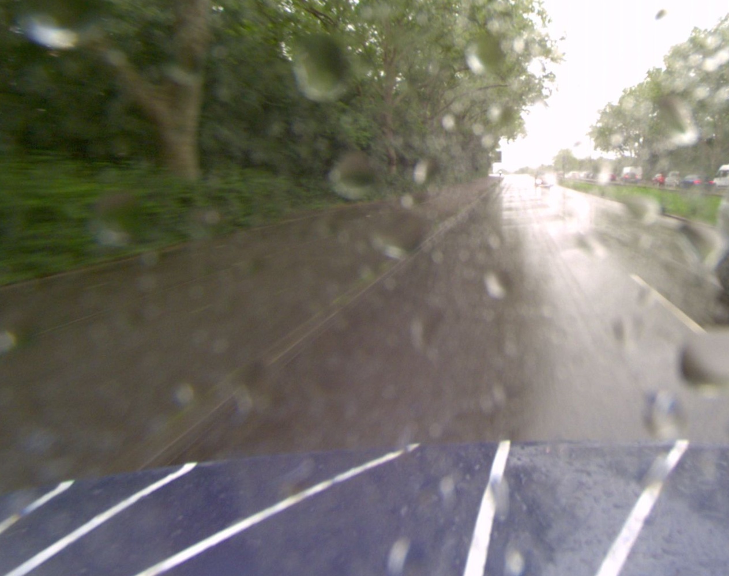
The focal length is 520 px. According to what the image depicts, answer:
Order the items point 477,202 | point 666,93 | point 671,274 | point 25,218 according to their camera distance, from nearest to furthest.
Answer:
point 671,274, point 25,218, point 477,202, point 666,93

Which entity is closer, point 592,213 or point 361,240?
point 361,240

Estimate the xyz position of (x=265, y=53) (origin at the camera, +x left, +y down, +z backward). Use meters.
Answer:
(2.96, -7.19, -16.42)

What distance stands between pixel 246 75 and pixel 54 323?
14.1m

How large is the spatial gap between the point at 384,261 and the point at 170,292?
3.49 m

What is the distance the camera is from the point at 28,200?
8351mm

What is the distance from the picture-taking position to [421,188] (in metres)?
34.4

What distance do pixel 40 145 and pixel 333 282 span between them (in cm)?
893

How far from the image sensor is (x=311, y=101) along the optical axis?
21.0 m

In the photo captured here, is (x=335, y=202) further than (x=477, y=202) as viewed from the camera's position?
No

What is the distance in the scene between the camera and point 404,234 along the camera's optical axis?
13.4 m

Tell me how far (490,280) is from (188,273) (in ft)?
15.1

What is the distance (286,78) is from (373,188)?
27.6ft

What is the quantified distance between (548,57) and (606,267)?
31.1m

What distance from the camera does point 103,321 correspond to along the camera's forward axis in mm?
6678

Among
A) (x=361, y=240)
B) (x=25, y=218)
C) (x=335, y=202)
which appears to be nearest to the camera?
(x=25, y=218)

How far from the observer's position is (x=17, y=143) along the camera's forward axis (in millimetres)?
13174

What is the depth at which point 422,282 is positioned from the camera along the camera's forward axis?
8450 mm

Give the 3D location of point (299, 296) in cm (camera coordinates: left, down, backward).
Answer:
(74, 7, -740)

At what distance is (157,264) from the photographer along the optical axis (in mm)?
10233

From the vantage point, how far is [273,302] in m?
7.15

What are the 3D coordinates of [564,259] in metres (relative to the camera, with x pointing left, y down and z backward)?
(-3.65, -0.44, -9.15)
